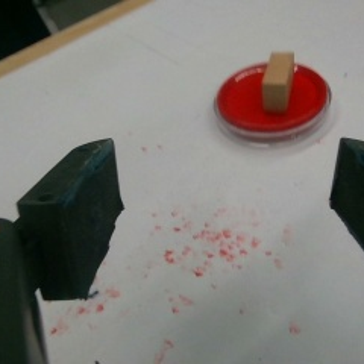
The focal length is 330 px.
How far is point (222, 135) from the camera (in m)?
0.231
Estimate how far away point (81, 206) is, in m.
0.080
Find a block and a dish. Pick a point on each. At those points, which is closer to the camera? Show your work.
Block: pixel (278, 84), depth ≈ 19.6 cm
Dish: pixel (237, 106), depth ≈ 22.7 cm
Depths: 19.6 < 22.7
Closer to the camera: block
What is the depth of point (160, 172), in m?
0.219
